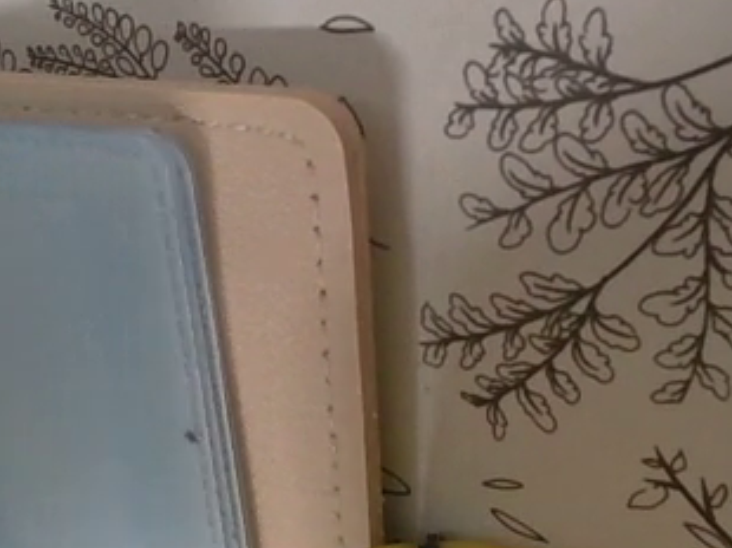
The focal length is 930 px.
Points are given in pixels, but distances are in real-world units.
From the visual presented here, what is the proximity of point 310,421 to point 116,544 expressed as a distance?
0.03m

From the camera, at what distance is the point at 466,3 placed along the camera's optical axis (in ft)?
0.24

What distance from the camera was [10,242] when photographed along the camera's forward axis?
97 mm

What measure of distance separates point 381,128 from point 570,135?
0.02 m

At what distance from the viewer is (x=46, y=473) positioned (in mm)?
107

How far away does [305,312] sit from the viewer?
85 mm

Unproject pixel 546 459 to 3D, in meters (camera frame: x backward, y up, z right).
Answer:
(-0.084, -0.017, 0.017)

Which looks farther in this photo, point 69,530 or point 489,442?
point 69,530

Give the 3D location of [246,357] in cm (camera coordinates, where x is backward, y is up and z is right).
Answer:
(-9.0, -0.8, -1.1)

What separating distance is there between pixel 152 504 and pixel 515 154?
0.181 feet

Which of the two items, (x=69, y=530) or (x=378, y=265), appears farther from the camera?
(x=69, y=530)

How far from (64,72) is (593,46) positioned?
56mm

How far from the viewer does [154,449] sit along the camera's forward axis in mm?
97

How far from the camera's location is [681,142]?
0.07 meters

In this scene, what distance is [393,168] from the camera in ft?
0.27

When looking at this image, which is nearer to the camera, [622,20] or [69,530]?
[622,20]

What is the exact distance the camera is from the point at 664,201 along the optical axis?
71 millimetres

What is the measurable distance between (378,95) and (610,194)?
22 millimetres

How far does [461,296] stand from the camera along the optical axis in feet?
0.27

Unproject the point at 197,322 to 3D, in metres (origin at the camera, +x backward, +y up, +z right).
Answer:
(-0.089, -0.005, -0.016)

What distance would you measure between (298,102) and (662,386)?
3.9 centimetres
